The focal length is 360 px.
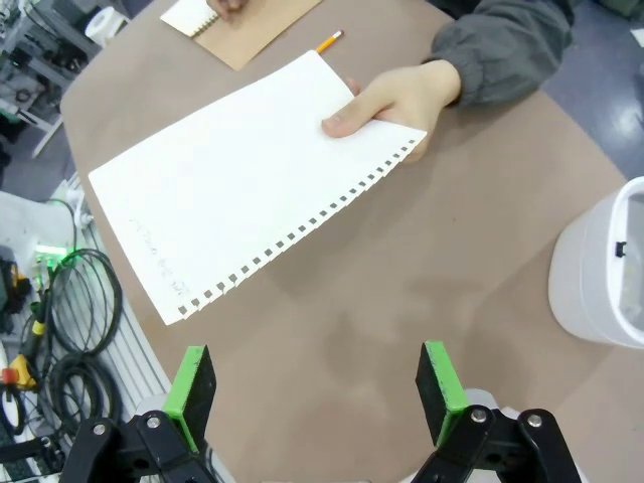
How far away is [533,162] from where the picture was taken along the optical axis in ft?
1.165

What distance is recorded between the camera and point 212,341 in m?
0.418

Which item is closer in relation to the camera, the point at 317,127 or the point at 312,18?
the point at 317,127

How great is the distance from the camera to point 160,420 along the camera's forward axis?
91mm

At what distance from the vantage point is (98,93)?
0.567 meters

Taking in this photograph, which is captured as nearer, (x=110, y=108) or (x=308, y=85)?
(x=308, y=85)

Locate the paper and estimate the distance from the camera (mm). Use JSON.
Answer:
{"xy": [236, 176], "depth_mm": 237}

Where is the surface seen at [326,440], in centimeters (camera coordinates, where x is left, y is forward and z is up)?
(-0.5, 36.4, -20.6)

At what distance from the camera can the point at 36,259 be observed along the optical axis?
62.3 centimetres

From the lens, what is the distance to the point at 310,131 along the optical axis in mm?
265

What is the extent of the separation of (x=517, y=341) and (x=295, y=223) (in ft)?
0.881

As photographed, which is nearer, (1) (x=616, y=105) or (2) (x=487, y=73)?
(2) (x=487, y=73)

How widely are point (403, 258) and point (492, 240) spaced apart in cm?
9.8

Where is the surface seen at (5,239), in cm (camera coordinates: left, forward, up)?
(65.3, 54.8, 2.4)

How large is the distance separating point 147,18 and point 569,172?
0.778 m

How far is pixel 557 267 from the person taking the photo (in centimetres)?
30.5

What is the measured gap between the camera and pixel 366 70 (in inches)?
16.75

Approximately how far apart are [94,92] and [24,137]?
8.339 feet
